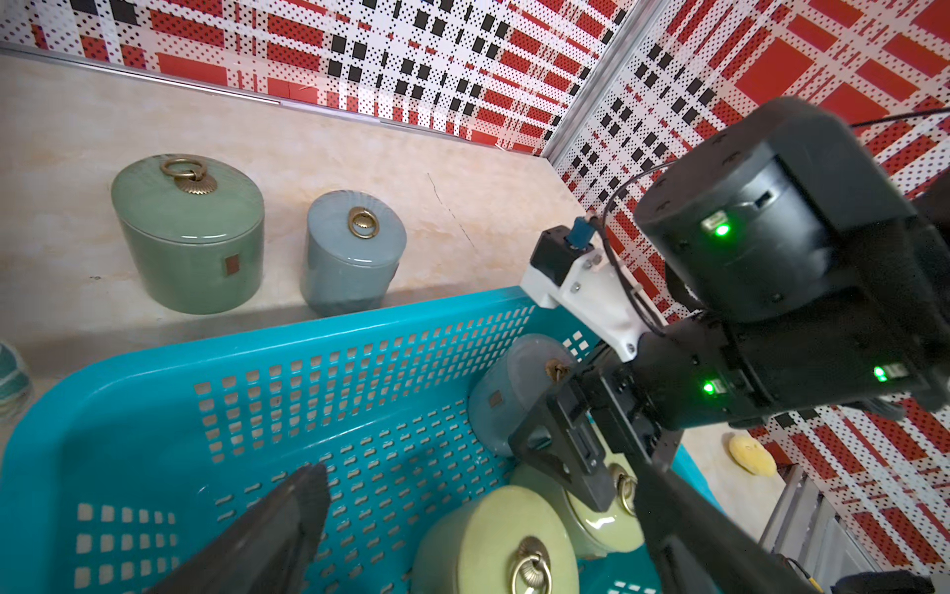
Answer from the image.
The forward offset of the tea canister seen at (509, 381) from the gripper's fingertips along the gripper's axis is 0.141 m.
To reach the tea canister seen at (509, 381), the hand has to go right.
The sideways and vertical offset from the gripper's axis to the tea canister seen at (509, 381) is 0.023 m right and 0.087 m down.
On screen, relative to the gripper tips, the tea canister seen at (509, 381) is higher.
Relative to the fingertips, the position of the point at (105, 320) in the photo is higher.
